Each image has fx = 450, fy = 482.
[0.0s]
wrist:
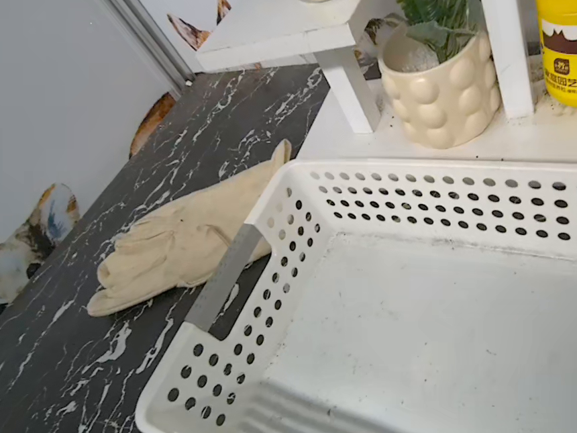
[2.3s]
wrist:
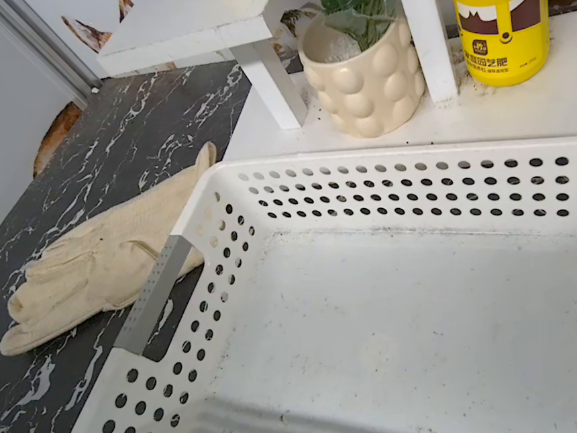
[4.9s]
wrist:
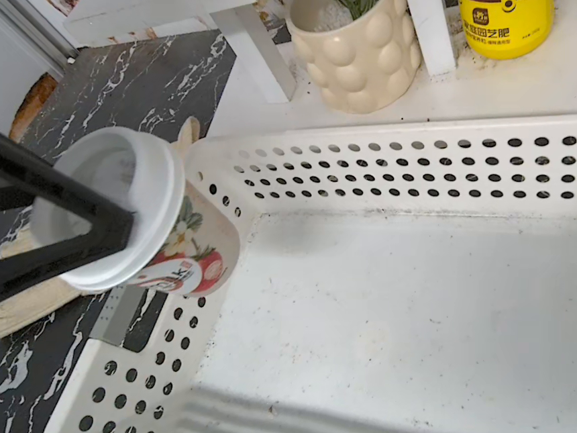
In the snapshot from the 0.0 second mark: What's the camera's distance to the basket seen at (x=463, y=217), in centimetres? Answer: 32.3 centimeters.
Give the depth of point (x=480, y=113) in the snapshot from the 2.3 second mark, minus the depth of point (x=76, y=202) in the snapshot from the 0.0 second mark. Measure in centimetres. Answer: -43.4 centimeters.
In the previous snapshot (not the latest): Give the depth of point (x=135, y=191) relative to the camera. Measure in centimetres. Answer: 58.3 centimeters.
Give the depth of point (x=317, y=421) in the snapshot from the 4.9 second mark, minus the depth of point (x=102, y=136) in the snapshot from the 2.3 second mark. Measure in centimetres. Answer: -41.5 centimeters.
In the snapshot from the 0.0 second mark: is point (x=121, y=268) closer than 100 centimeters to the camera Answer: Yes.
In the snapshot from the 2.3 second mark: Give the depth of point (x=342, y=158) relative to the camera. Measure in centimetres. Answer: 32.0 centimeters.
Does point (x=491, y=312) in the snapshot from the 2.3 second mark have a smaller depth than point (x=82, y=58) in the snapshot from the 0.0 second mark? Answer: Yes.
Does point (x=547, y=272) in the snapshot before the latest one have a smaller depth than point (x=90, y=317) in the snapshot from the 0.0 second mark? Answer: Yes.
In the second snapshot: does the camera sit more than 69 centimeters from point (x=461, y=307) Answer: No.
